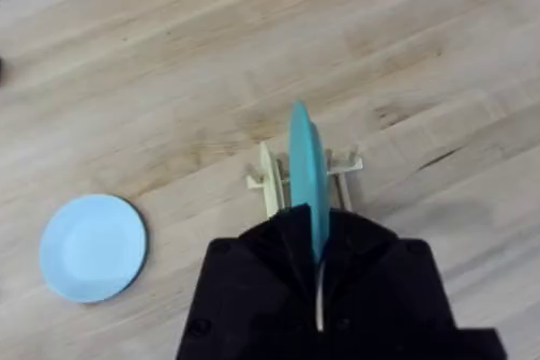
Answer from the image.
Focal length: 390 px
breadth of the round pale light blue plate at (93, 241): 12 centimetres
